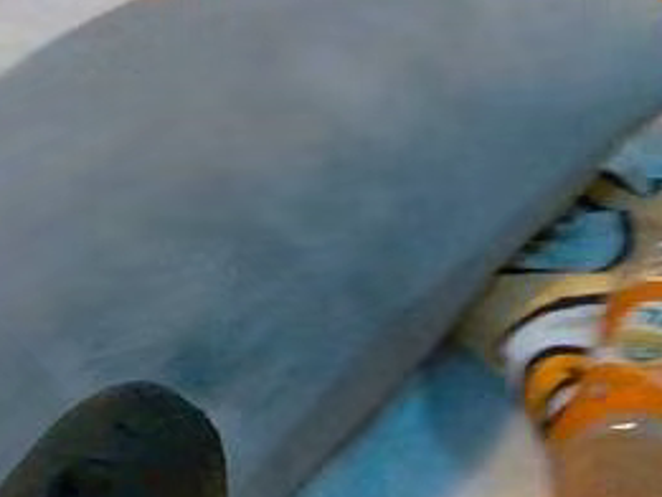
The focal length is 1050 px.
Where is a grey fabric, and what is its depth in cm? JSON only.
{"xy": [239, 193], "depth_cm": 32.9}
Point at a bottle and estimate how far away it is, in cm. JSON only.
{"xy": [645, 434], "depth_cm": 30.6}
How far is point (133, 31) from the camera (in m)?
0.401
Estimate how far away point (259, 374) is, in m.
0.326
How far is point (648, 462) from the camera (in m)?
0.308
